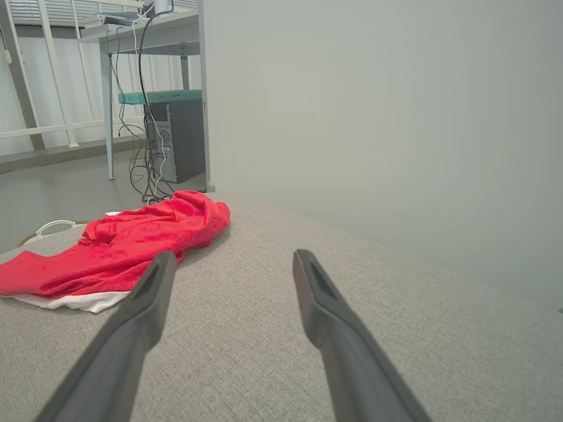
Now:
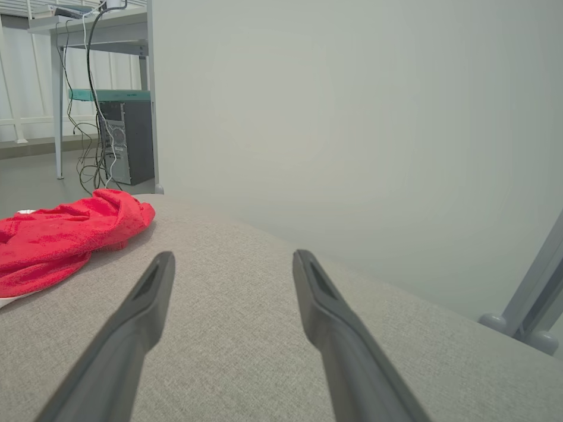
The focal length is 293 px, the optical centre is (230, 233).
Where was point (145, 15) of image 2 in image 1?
[196, 17]
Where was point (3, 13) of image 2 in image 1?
[52, 25]
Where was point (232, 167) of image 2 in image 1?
[285, 162]
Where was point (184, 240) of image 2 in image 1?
[261, 236]
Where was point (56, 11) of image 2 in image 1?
[106, 20]
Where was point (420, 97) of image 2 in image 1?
[492, 83]
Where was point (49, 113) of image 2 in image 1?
[98, 118]
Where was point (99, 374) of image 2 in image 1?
on the gripper
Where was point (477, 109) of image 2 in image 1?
[555, 95]
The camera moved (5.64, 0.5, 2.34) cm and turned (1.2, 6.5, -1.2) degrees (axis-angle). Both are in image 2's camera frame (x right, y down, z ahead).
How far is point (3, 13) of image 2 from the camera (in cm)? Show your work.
In image 1: (52, 25)
Lens distortion: too large to triangulate
Depth ~ 154.4 cm
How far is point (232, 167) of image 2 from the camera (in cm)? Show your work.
In image 1: (285, 162)
Lens distortion: small
Corrected for the turn = (285, 162) rotated by (-1.2, -6.5, 1.2) degrees = (252, 170)
Shift in x = 252 - 232 = 20 px
Pixels from centre = 252 - 230 = 22 px
Depth = (focal length * move right - pixels from centre * move ahead) / shift = (293 * 5.64 - 22 * 2.34) / 20 = (1652.52 - 51.48) / 20 = 1601.04 / 20 = 80.1 cm
